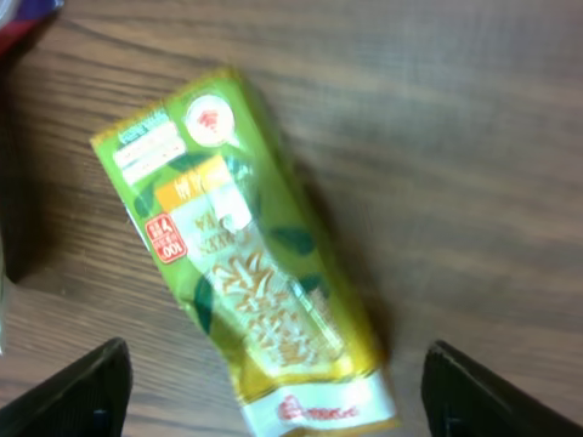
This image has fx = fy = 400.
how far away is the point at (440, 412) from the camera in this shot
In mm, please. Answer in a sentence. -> It's roughly 86 mm from the lens.
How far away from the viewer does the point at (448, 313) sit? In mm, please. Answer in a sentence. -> It's about 161 mm away.
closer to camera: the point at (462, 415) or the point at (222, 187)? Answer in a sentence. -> That's the point at (462, 415).
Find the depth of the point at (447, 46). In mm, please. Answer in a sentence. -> The point at (447, 46) sits about 149 mm away.
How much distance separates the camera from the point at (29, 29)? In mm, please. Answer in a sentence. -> It's roughly 169 mm from the lens.
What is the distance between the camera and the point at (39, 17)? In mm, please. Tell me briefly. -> 159 mm from the camera.
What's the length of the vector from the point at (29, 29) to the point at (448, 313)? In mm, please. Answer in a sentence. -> It comes to 218 mm.
